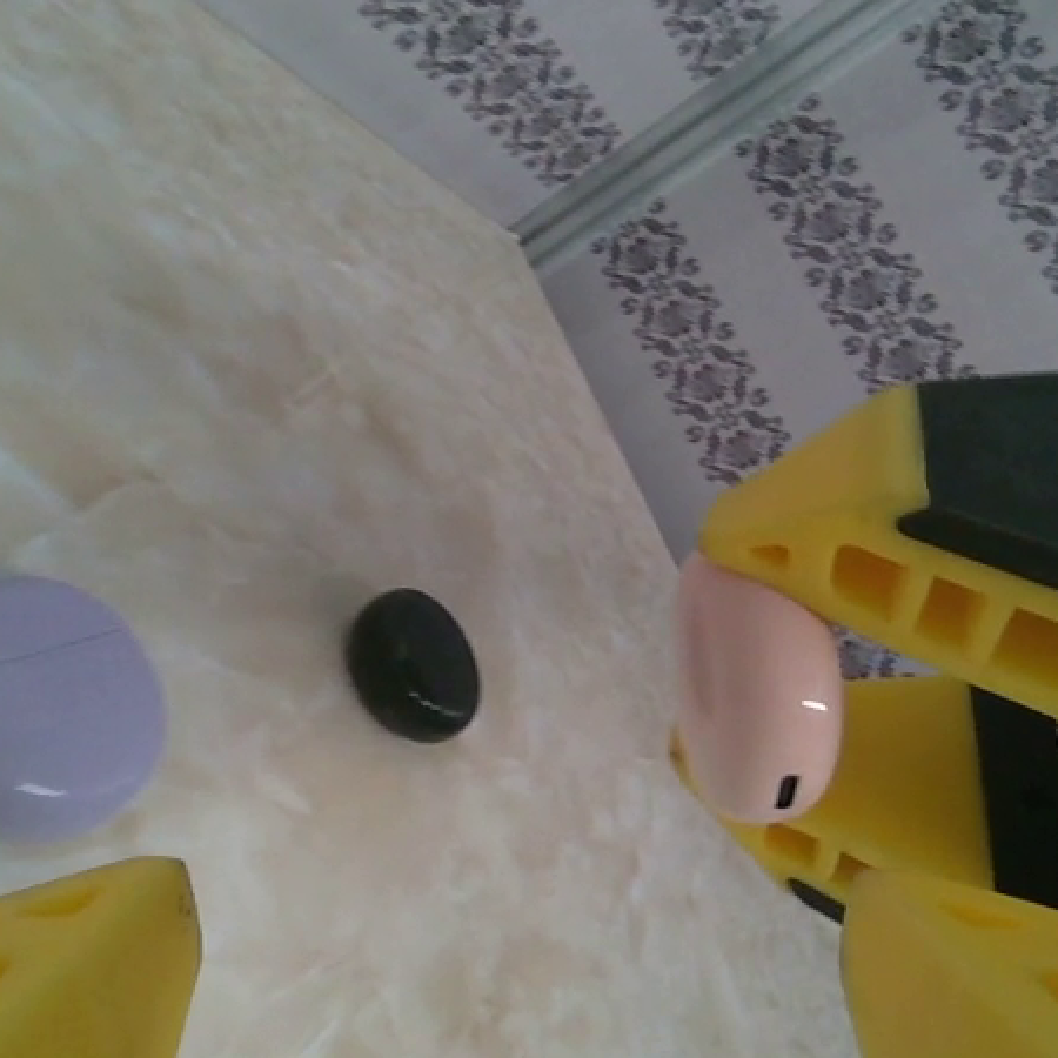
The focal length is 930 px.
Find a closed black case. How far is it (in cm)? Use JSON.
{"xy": [414, 664], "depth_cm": 27.3}
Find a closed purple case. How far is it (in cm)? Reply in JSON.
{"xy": [19, 706], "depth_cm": 15.7}
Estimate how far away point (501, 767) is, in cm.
32.5
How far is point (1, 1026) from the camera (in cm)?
6.2
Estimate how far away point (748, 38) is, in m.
0.660
